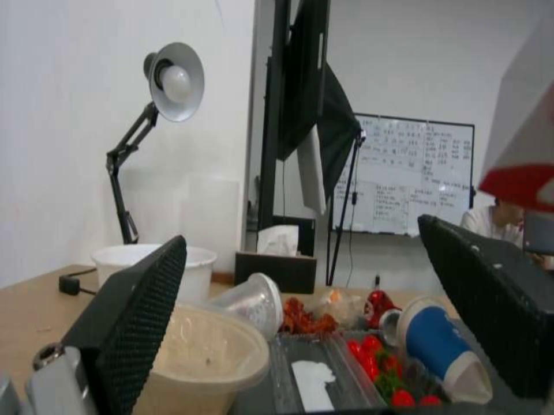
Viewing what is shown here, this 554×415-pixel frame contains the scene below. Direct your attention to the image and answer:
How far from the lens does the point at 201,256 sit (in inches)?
24.54

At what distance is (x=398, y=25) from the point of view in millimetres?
2704

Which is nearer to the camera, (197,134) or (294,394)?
(294,394)

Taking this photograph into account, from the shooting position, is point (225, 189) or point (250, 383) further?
point (225, 189)

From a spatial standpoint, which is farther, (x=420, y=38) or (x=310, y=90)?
(x=420, y=38)

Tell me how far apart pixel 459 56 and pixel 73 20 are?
10.414ft

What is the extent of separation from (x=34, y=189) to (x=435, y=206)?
2.99m

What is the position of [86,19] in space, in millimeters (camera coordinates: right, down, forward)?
(-552, -426, 802)

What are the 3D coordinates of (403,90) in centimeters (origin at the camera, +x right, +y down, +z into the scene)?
(123.7, -90.6, 271.7)

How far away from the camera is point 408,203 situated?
8.958 feet

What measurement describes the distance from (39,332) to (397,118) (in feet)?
9.37

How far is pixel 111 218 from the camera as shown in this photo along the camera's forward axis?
32.58 inches

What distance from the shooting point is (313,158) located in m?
1.36

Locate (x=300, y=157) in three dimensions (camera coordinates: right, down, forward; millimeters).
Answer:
(135, -237, 1589)

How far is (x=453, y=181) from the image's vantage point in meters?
2.75

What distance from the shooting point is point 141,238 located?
32.78 inches

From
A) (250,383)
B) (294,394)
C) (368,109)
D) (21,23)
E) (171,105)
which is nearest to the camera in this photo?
(250,383)

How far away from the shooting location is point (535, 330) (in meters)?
0.07

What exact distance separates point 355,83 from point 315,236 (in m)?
1.20

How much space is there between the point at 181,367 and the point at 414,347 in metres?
0.33

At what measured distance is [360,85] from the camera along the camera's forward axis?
8.856ft

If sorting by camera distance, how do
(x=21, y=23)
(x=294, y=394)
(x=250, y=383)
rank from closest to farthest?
(x=250, y=383) < (x=294, y=394) < (x=21, y=23)
